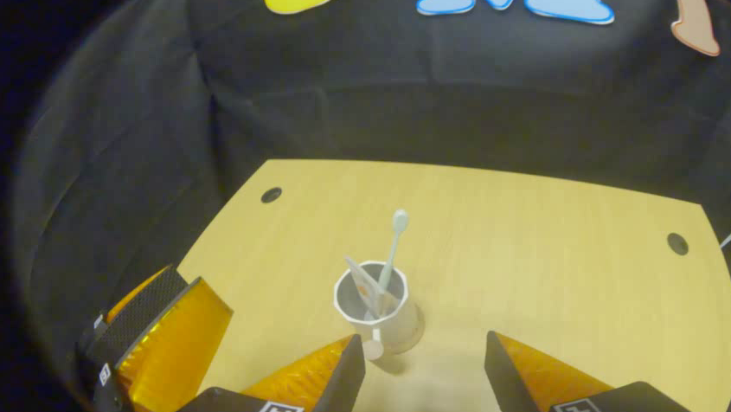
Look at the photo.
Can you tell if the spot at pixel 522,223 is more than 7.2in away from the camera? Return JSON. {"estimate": true}
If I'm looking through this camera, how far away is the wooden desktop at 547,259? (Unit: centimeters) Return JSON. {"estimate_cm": 34.8}
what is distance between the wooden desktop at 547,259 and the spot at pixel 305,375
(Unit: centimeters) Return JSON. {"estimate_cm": 39.2}
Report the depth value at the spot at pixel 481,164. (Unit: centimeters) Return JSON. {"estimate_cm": 56.0}
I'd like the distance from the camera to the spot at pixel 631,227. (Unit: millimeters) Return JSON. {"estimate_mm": 327}
